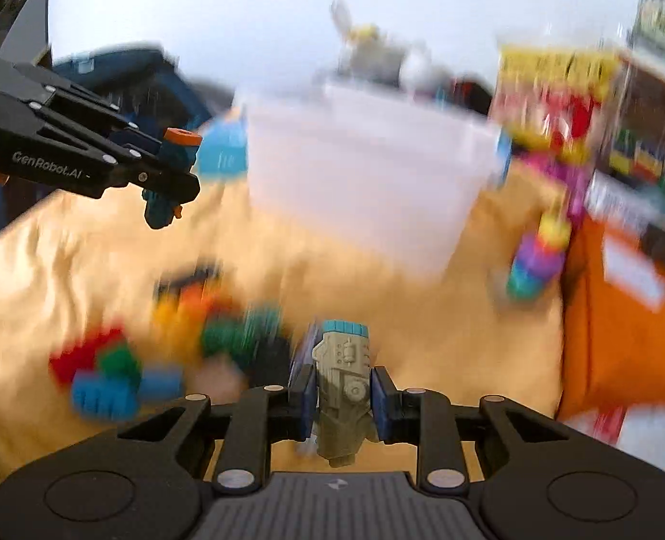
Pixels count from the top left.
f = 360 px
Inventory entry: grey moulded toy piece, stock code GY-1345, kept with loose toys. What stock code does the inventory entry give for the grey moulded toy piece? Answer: GY-1345
Which would the camera see as farther away: the yellow-covered bench at pixel <395, 304> or the grey toy at pixel <343, 381>? Answer: My answer is the yellow-covered bench.
In terms of depth, which comes first from the camera: pixel <437, 338> or pixel <626, 355>? Answer: Should be pixel <626, 355>.
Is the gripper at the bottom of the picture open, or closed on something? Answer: Closed on a grey toy
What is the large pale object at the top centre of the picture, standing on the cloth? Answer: A white bin
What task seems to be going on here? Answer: Picking up and sorting toys
how about pixel <441, 403>, is it farther than 6 in from the camera
Write 1 for yes and 0 for no. Answer: 0
